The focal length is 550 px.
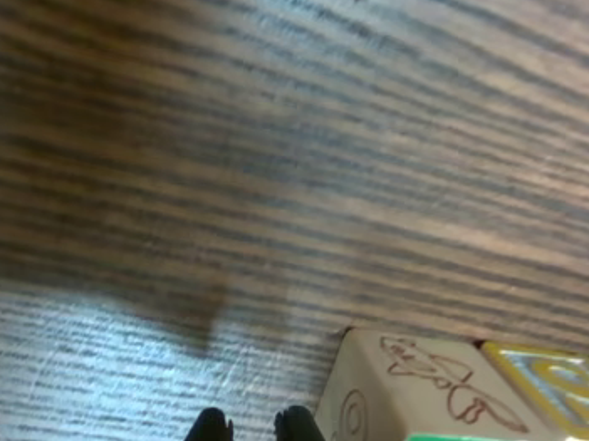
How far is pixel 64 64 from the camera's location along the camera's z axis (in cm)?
8.1

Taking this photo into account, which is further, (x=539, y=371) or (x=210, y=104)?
(x=539, y=371)

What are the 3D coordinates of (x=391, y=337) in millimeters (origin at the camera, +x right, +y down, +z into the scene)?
(20, 24, 112)

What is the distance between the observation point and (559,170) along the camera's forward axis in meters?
0.11

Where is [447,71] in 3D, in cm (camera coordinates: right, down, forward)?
(2.5, -2.5, 9.5)

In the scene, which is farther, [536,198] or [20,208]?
[536,198]

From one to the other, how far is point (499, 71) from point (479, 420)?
0.06 meters

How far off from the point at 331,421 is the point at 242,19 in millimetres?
77

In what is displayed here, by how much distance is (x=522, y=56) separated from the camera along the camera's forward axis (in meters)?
0.10

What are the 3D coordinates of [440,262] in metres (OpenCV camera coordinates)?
(0.028, 0.008, 0.110)

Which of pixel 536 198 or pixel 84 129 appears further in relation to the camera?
pixel 536 198

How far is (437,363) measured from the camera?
106 millimetres

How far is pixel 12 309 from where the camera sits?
3.67 inches

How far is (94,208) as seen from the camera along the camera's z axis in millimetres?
90

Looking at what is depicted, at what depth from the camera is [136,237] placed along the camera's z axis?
3.68 inches

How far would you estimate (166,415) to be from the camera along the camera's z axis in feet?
0.36

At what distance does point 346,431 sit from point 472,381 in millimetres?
25

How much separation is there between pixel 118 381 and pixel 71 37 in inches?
2.51

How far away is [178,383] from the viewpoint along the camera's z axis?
0.11m

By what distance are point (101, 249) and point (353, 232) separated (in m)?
0.05
